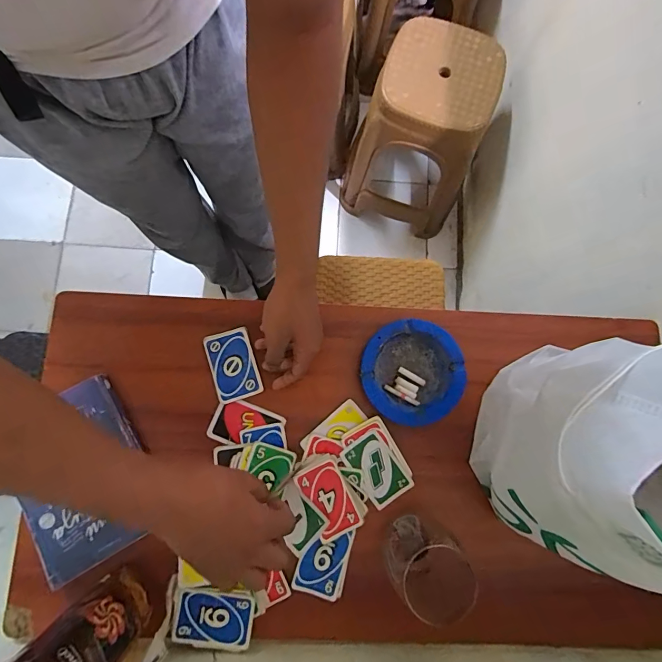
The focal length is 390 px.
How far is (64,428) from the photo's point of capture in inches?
11.43

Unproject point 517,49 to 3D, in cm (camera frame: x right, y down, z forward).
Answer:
(46.8, -70.4, 96.9)

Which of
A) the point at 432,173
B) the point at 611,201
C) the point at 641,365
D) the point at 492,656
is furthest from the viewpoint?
the point at 432,173

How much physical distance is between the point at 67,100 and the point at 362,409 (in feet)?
1.64

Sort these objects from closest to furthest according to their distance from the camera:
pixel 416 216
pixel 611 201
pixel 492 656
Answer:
pixel 492 656
pixel 611 201
pixel 416 216

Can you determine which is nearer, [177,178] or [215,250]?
[177,178]

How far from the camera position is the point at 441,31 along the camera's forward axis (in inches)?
35.34

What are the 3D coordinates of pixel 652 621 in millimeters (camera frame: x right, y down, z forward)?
(399, 360, 480)

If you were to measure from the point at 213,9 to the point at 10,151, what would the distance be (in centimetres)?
130.8

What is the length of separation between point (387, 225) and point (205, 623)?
1183 mm

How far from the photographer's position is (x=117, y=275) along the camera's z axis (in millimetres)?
1255

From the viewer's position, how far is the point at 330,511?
46.6 centimetres

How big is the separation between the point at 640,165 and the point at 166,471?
30.01 inches

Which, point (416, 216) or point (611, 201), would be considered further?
point (416, 216)

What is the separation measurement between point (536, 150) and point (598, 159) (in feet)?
0.71

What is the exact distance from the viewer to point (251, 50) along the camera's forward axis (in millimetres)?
337

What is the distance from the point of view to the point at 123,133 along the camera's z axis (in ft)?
1.70

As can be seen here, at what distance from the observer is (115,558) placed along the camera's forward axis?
454mm

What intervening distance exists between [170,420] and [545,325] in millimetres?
503

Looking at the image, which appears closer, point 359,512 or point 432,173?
point 359,512

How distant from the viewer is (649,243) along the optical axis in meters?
0.59

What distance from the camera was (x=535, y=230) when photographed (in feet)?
2.95

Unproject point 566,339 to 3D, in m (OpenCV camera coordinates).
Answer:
(0.310, 0.011, 0.510)
